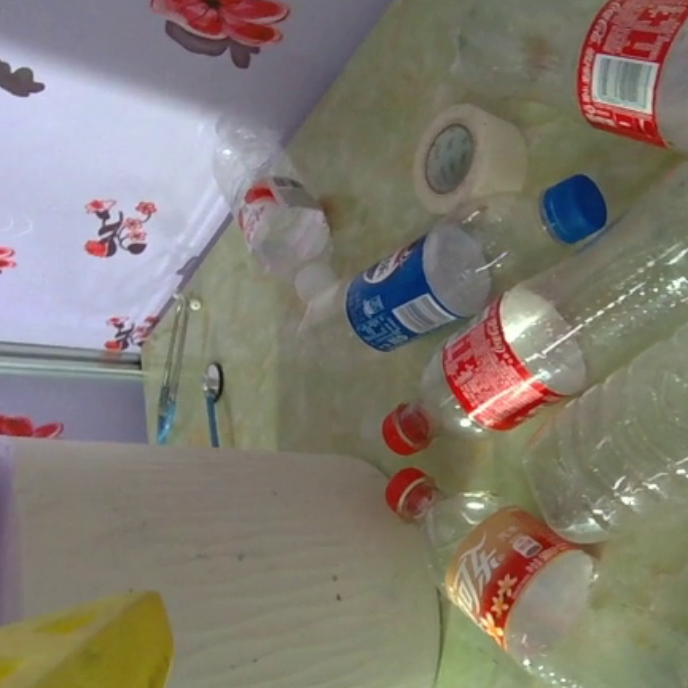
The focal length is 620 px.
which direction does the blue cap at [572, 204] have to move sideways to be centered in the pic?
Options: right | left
left
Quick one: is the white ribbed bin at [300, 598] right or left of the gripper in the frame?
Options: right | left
left
